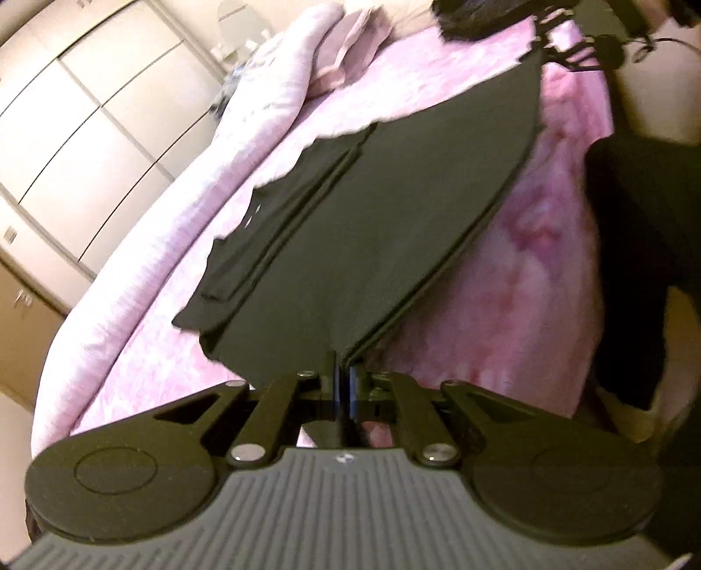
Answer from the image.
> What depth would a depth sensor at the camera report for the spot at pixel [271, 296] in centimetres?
40.4 centimeters
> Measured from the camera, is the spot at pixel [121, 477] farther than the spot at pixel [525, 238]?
no
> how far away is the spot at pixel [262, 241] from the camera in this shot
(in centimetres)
51.0 centimeters
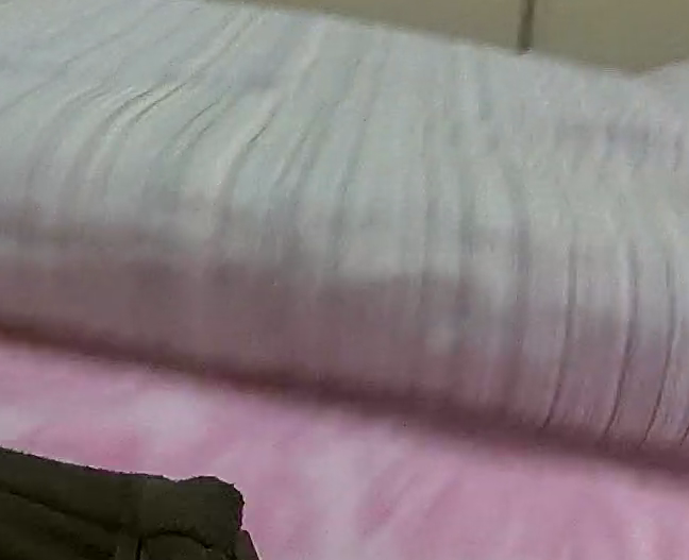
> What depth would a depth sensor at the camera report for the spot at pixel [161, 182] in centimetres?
33.0 centimeters
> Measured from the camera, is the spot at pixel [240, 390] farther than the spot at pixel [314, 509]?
yes
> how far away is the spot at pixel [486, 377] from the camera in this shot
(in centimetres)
30.6 centimeters
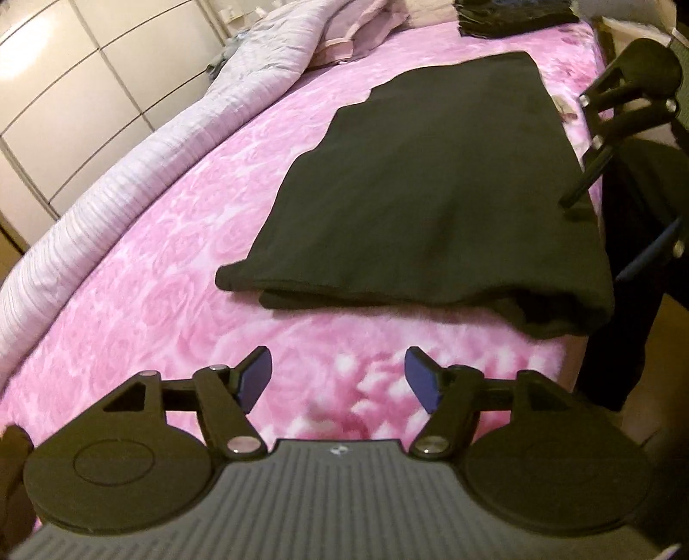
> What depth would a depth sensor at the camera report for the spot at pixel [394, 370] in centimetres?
18.2 centimeters
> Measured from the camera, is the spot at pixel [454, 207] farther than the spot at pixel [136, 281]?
no
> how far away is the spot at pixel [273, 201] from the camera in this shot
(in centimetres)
39.8 centimeters
